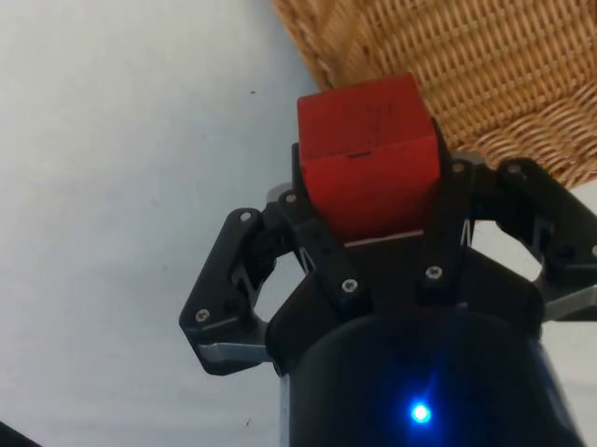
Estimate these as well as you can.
1. How far are point (8, 108) and point (138, 386) from each other? [millimetres]
Around 322 mm.
2. How far are point (380, 39) and point (115, 355) from each other? [millimetres]
Around 392 mm.
3. How far are point (145, 358) and point (179, 78) from each other? [millimetres]
Around 304 mm.
4. Can you tell how far point (8, 108) is from the camera? [millimetres]
Around 383 mm.
5. Point (319, 45) or point (179, 78): which one is nearer the camera?
Point (319, 45).
6. Give the range difference of point (115, 355) relative to point (380, 39). [millimetres]
Around 211 mm.
